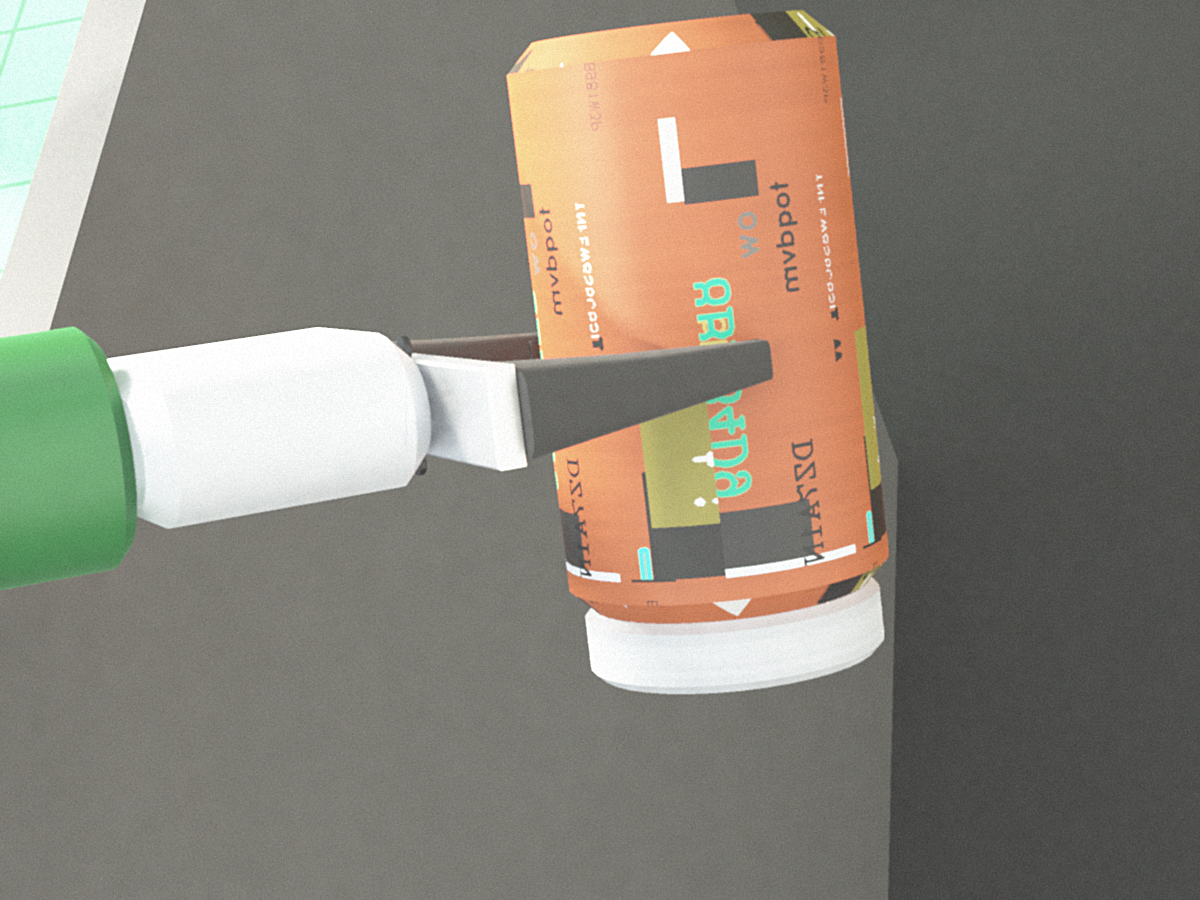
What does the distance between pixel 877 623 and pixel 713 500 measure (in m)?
0.053

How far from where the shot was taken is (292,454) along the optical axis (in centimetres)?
46.0

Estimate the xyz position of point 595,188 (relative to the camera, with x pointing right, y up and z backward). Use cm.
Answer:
(-0.1, 5.3, -49.7)

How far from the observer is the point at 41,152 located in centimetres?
68.3

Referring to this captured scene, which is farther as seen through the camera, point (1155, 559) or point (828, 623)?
point (1155, 559)

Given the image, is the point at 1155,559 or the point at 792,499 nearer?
the point at 792,499

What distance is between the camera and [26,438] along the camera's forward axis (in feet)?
1.474

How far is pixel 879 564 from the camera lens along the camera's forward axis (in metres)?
0.522

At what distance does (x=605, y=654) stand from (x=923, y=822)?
110.9 centimetres

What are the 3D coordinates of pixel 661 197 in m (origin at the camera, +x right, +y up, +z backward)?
(0.012, 0.050, -0.493)

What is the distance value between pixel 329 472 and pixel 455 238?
481mm

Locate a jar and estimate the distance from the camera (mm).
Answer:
(698, 248), 494 mm

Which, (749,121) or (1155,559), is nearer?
(749,121)

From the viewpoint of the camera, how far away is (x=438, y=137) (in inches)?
36.75

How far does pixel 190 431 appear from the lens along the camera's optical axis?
17.77 inches

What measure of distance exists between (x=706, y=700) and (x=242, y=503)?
30.10 inches

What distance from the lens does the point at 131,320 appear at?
0.681 metres

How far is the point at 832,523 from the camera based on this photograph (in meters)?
0.509
